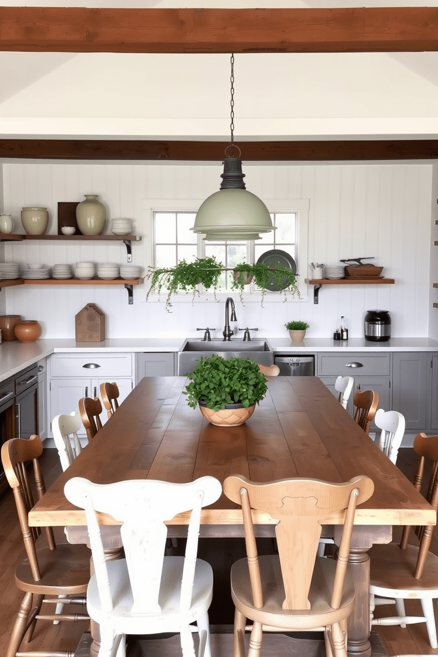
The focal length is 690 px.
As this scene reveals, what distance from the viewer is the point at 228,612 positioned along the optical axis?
2.76m

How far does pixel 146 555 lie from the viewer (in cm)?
210

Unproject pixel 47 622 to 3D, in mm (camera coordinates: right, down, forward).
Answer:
(-764, 1314, 3061)

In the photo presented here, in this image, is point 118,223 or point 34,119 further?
point 118,223

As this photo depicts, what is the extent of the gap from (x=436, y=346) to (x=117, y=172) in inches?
124

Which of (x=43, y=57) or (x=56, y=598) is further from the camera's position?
(x=43, y=57)

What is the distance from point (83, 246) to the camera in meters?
6.25

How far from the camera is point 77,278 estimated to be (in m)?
6.02

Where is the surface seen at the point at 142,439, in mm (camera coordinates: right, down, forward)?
(-325, 470, 2914)

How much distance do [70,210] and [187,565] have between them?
179 inches

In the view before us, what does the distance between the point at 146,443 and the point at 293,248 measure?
149 inches

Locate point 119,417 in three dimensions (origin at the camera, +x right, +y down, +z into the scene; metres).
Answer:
(-0.48, 0.43, 3.32)

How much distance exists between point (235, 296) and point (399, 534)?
285cm

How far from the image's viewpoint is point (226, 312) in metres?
5.89

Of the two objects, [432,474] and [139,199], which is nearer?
[432,474]

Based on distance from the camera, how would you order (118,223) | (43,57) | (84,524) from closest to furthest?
(84,524), (43,57), (118,223)

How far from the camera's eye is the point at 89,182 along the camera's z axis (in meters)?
6.17

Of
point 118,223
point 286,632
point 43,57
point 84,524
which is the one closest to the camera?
point 84,524

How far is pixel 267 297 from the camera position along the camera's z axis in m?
6.28

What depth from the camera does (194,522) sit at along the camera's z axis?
2095mm

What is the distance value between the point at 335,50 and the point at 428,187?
3.34 m

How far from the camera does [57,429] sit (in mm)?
2821

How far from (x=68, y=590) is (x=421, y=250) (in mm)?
4771
